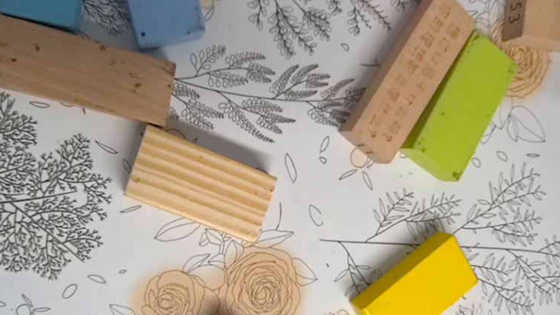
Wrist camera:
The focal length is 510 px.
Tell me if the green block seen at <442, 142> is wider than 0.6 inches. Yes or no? yes
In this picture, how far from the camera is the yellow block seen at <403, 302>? Roughly 9.5 inches.
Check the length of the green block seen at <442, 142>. 2.5 inches.
